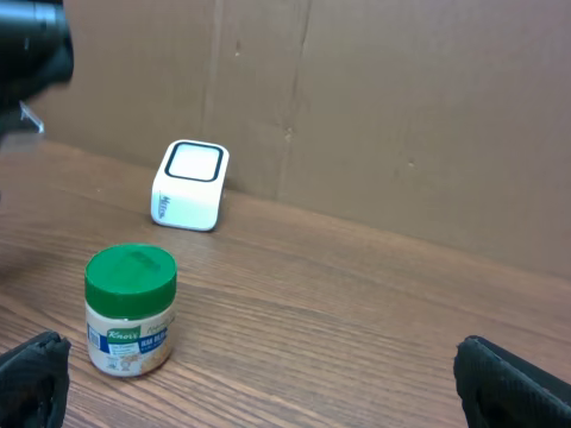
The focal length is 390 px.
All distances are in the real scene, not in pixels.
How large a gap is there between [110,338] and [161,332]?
36 mm

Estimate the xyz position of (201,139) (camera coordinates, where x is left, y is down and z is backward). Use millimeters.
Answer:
(145, -128, -661)

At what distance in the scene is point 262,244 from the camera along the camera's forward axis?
51.9 centimetres

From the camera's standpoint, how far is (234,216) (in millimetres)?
579

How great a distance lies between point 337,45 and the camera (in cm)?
55.2

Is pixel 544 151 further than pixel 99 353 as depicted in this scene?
Yes

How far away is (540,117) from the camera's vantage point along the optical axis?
52.2 cm

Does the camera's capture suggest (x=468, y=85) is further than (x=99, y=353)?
Yes

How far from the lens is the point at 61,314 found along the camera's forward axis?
13.38 inches

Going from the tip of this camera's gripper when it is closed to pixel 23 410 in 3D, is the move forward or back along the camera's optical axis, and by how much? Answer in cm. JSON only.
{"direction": "back", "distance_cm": 1.7}

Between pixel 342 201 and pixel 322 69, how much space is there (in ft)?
0.68

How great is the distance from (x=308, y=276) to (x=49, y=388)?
1.295 feet

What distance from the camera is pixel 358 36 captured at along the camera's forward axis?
1.773ft

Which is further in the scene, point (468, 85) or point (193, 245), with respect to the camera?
point (468, 85)

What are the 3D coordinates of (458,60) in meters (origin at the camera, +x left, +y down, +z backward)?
(-0.231, -0.206, -0.521)

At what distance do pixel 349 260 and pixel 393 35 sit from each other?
314 millimetres

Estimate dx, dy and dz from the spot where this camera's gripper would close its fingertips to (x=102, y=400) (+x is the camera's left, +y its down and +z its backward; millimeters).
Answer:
(129, 101, -179)

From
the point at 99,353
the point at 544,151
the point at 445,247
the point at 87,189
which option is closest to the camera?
the point at 99,353

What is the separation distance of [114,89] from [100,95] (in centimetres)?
3.6

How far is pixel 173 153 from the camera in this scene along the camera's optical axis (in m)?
0.54

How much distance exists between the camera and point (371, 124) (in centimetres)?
58.0

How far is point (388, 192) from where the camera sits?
2.004ft

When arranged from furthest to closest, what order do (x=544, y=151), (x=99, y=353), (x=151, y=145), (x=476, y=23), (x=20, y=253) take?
(x=151, y=145), (x=544, y=151), (x=476, y=23), (x=20, y=253), (x=99, y=353)

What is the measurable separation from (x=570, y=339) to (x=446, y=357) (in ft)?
0.58

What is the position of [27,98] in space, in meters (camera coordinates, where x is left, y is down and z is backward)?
(0.167, -0.075, -0.242)

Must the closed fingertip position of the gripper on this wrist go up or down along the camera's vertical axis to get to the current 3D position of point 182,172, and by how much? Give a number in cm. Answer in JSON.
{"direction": "up", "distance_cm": 9.0}

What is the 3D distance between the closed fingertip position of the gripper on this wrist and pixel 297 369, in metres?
0.26
